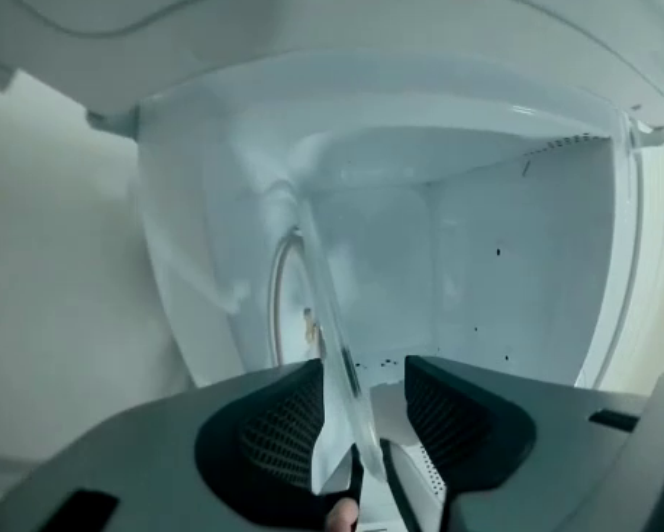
Prompt: Which sits closer to the camera, pixel (429, 279) or pixel (421, 65), in this frame?
Options: pixel (429, 279) | pixel (421, 65)
Response: pixel (421, 65)

Prompt: Give an estimate of the distance between pixel (331, 234) and pixel (429, 279).
Options: 30.6 cm | 8.3 cm | 58.8 cm | 16.0 cm
Response: 16.0 cm

Prompt: Give me the range from the camera to pixel (331, 257).
Options: 31.1 cm | 7.0 cm | 3.3 cm | 14.7 cm
Response: 31.1 cm

Prompt: How much distance separates the camera from pixel (392, 302)?
Options: 123.3 cm | 62.5 cm | 31.7 cm
Response: 31.7 cm

